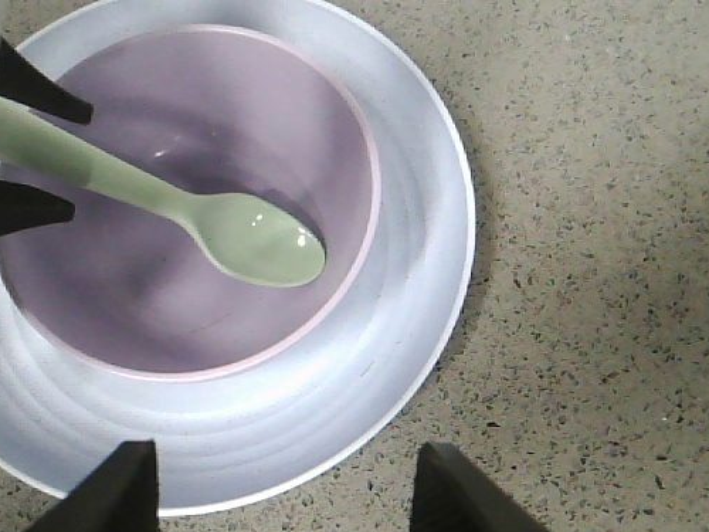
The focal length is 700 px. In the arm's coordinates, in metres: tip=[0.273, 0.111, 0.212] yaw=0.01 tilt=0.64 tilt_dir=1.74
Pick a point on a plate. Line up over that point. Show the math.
Plate: at (244, 436)
Going straight down, the gripper lands at: (325, 501)
Gap right in the picture ≈ -0.028 m
Gap up in the picture ≈ 0.021 m
Picture right, in the arm's axes = (cos(yaw), sin(yaw)) = (cos(0.01), sin(0.01)) = (1.000, 0.010)
Picture up, in the arm's axes = (-sin(yaw), cos(yaw)) = (-0.010, 1.000)
Move = gap right × picture right + gap up × picture up = -0.028 × (1.000, 0.010) + 0.021 × (-0.010, 1.000) = (-0.028, 0.021) m
New position = tip + move = (0.273, 0.111) + (-0.028, 0.021) = (0.245, 0.132) m
Length of the move = √((-0.028)² + 0.021²) = 0.035 m
Lined up to begin with (within 0.02 m)? 0.035 ≥ 0.02, so no
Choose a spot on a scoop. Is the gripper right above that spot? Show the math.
Scoop: at (251, 240)
Going straight down, the gripper lands at: (325, 501)
Gap right in the picture ≈ -0.028 m
Gap up in the picture ≈ 0.095 m
Picture right, in the arm's axes = (cos(yaw), sin(yaw)) = (cos(0.01), sin(0.01)) = (1.000, 0.010)
Picture up, in the arm's axes = (-sin(yaw), cos(yaw)) = (-0.010, 1.000)
Move = gap right × picture right + gap up × picture up = -0.028 × (1.000, 0.010) + 0.095 × (-0.010, 1.000) = (-0.029, 0.095) m
New position = tip + move = (0.273, 0.111) + (-0.029, 0.095) = (0.244, 0.206) m
Length of the move = √((-0.029)² + 0.095²) = 0.099 m
Lined up (within 0.02 m)? 0.099 ≥ 0.02, so no
